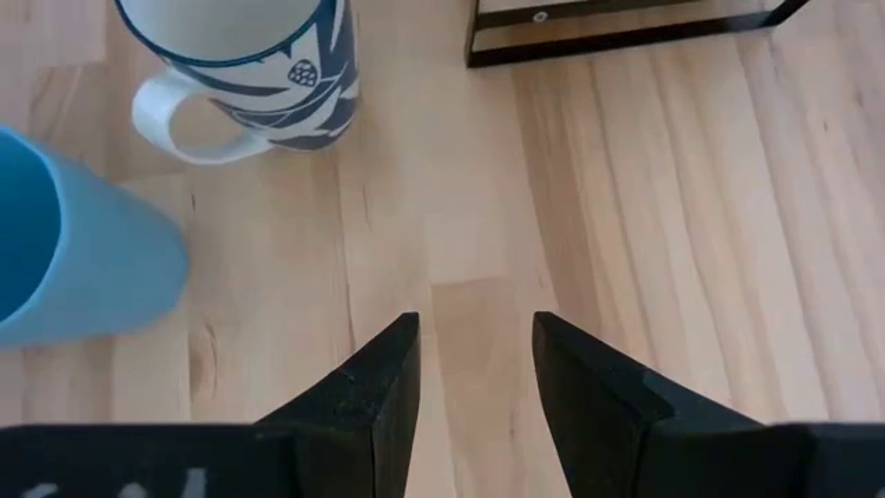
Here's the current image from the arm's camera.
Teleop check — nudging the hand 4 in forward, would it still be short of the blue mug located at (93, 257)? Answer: no
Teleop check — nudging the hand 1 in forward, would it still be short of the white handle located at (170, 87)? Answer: yes
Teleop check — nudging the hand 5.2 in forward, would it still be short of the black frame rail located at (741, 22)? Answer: yes
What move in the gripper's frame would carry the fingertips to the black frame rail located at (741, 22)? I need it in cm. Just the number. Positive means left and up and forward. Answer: [-18.0, 9.4, 21.9]
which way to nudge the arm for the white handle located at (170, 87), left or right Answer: left
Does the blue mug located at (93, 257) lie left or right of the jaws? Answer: left
